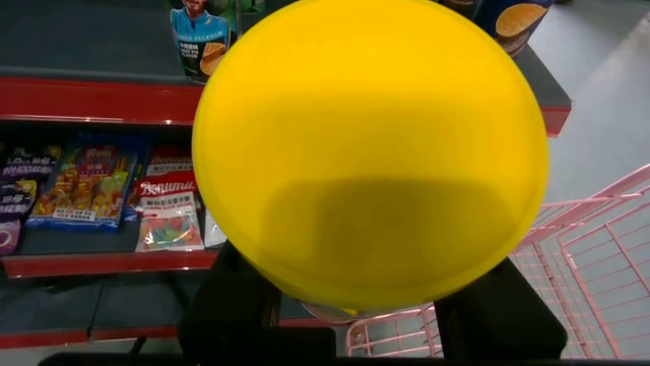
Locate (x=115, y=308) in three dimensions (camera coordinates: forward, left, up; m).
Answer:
(0.944, 0.593, -0.350)

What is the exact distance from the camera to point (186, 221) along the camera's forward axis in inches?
26.84

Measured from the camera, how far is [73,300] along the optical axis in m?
0.943

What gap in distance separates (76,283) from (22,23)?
846 mm

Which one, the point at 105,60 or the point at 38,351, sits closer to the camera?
the point at 105,60

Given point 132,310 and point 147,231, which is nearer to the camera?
point 147,231

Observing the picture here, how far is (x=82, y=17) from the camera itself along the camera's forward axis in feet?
1.275

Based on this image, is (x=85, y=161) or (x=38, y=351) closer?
(x=85, y=161)

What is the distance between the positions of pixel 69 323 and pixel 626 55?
10.882ft

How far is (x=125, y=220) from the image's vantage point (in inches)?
26.60

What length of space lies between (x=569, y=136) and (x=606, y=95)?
0.512 meters

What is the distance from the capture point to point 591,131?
6.124 feet

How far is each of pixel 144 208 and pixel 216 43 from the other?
1.598 ft

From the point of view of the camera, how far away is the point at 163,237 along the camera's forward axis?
26.15 inches

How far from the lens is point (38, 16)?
1.238 feet

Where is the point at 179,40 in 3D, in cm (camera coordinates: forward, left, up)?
(31.1, 13.6, 13.4)

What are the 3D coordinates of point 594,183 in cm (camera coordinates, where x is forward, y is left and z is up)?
(166.1, -132.5, 0.4)

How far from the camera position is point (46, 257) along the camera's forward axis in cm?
63.1

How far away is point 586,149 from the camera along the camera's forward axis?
5.854 ft

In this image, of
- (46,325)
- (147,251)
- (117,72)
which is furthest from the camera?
(46,325)

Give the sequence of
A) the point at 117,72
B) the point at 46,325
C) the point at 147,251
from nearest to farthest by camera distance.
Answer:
the point at 117,72
the point at 147,251
the point at 46,325

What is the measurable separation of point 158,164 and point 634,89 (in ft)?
8.813

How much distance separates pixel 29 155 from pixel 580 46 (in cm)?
304.5
